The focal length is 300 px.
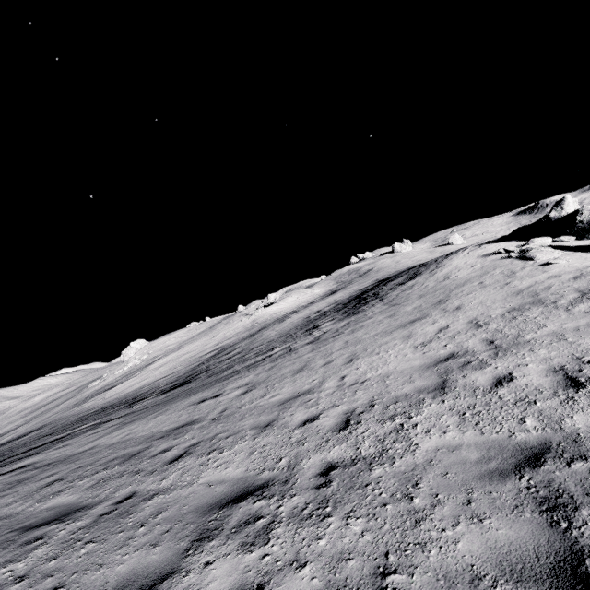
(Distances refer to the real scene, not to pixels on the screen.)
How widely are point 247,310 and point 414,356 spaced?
1855 inches

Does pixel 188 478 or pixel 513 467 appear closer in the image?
pixel 513 467

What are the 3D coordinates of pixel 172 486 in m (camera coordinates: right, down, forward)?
(-2.40, 3.75, 5.79)

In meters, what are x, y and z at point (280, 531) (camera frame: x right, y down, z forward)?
(-0.18, 2.99, 3.73)

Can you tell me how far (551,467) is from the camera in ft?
11.6

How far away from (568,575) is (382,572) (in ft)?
4.86

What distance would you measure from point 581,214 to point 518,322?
44.8ft

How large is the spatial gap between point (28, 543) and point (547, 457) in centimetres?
810

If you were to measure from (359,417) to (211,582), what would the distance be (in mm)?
3831

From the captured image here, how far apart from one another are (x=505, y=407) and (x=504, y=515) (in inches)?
98.5

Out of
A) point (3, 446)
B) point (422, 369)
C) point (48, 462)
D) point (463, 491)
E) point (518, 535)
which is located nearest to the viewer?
point (518, 535)

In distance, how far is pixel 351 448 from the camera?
524 cm

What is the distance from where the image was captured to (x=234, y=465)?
5.89 metres

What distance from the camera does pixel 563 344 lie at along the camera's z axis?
6559 millimetres

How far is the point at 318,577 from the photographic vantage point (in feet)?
9.65

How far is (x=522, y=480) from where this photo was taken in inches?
137

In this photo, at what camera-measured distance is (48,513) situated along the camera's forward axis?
6.18m

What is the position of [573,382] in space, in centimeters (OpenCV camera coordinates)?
(489, 153, 517)

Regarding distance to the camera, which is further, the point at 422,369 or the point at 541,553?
the point at 422,369

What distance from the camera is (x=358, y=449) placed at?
16.9 ft

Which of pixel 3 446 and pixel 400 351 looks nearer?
pixel 400 351

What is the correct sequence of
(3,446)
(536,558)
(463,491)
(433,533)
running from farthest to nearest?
1. (3,446)
2. (463,491)
3. (433,533)
4. (536,558)

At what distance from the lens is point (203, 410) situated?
10.6m
